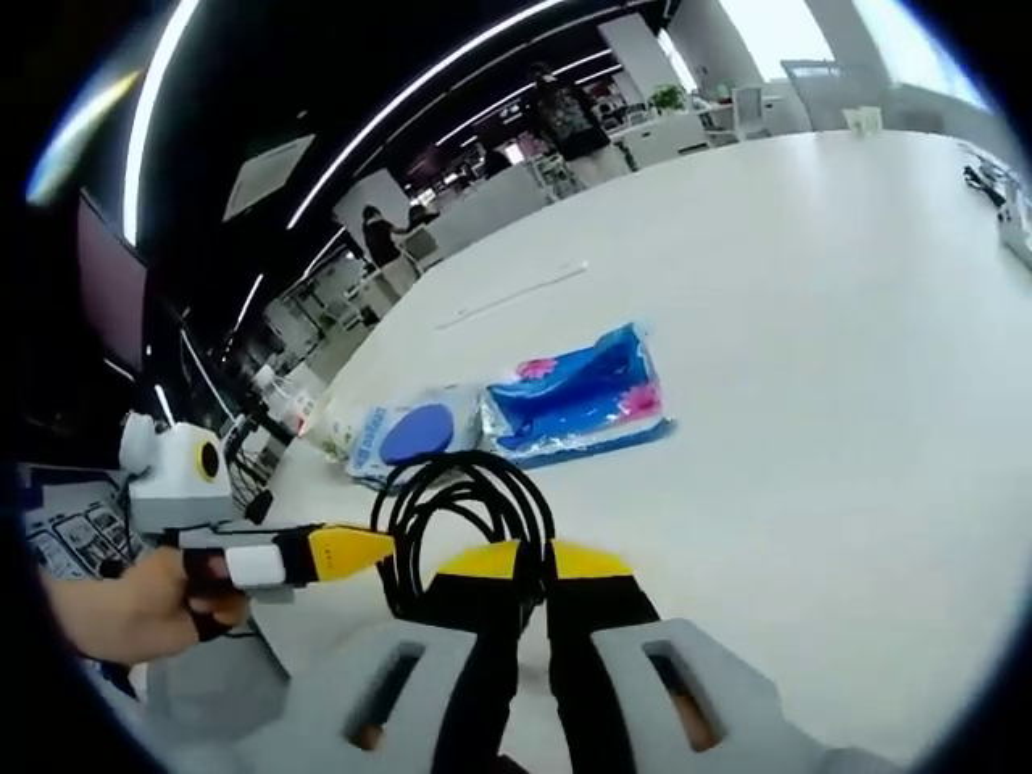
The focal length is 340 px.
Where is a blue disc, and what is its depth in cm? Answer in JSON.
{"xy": [424, 431], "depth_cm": 33.4}
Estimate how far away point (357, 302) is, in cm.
428.8
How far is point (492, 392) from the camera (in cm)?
27.3
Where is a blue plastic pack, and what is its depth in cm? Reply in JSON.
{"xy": [586, 402], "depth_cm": 24.5}
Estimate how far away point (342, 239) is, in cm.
465.9
